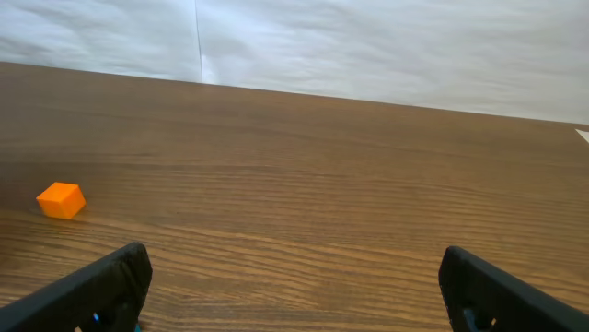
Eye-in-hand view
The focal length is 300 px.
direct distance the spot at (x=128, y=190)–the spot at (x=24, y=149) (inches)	7.2
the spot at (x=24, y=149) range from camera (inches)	15.9
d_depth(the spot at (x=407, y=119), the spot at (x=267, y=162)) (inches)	5.6
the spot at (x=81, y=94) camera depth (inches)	21.4
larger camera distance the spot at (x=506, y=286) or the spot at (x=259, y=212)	spot at (x=259, y=212)
